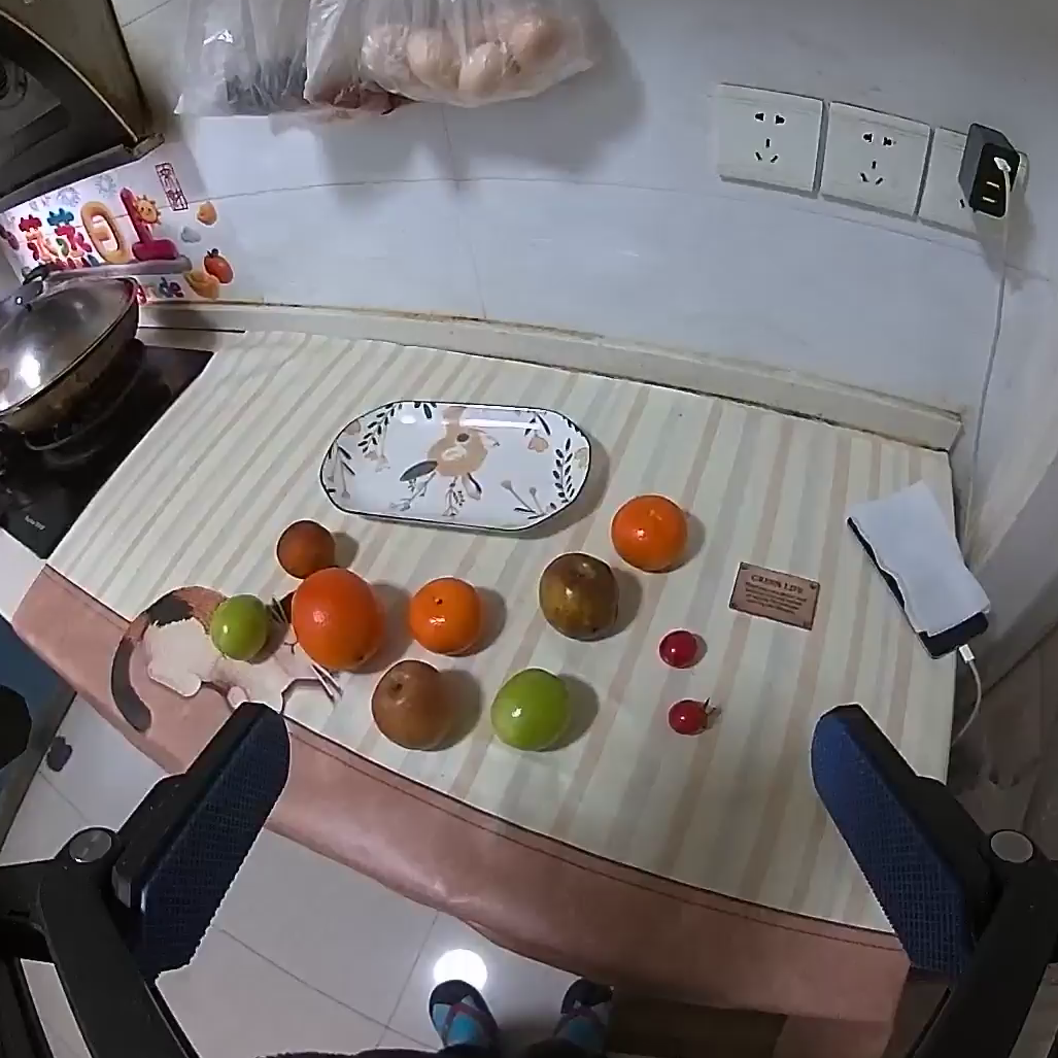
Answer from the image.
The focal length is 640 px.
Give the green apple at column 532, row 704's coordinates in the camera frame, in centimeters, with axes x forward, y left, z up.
44.5, 1.2, -12.6

